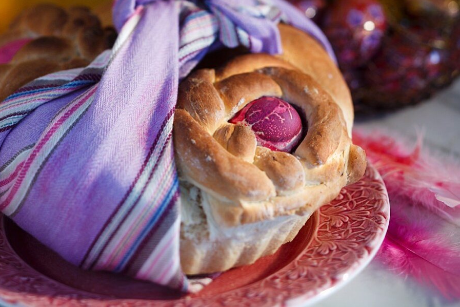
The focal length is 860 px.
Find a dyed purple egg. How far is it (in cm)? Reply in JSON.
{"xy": [272, 122], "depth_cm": 50.6}
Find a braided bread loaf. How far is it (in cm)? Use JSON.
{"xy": [205, 137], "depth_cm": 48.6}
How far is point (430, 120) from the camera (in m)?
0.745
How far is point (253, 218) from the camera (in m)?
0.475
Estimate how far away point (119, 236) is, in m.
0.479
